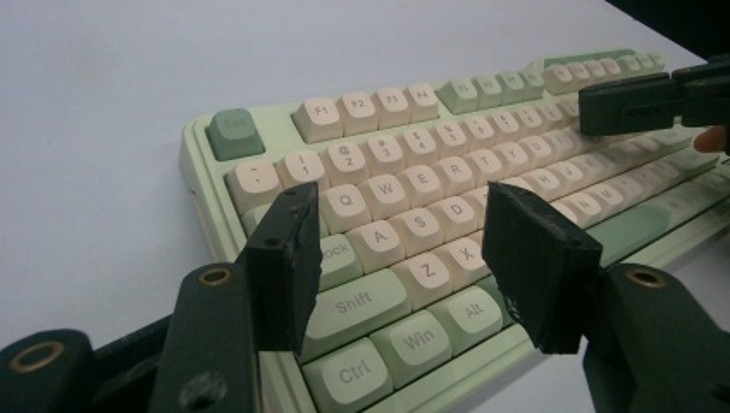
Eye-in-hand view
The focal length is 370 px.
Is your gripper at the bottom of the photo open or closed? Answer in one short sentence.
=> It is open.
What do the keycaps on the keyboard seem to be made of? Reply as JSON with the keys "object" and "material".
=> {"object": "keycaps", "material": "plastic"}
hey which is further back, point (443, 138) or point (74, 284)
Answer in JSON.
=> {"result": "point (443, 138)"}
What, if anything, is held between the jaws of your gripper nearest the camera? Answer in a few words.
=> Nothing is held
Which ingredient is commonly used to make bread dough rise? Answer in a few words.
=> Yeast
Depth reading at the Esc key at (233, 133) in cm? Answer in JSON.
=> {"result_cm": 14.3}
